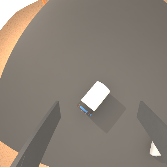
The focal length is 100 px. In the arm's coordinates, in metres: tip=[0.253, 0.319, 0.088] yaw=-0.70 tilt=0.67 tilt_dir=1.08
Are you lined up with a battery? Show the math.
Battery: pixel (93, 98)
Going straight down, the gripper lands at: (103, 116)
Error right in the image ~ -0.015 m
Error up in the image ~ 0.028 m
Image right, in the arm's axes = (cos(yaw), sin(yaw)) = (cos(-0.70), sin(-0.70)) = (0.765, -0.644)
Image up, in the arm's axes = (-sin(yaw), cos(yaw)) = (0.644, 0.765)
Move = error right * image right + error up * image up = -0.015 * (0.765, -0.644) + 0.028 * (0.644, 0.765) = (0.007, 0.031) m
Goal = tip + move = (0.253, 0.319) + (0.007, 0.031) = (0.260, 0.350) m
Length of the move = sqrt(0.007**2 + 0.031**2) = 0.032 m
Lined up (within 0.02 m)? 0.032 >= 0.02, so no
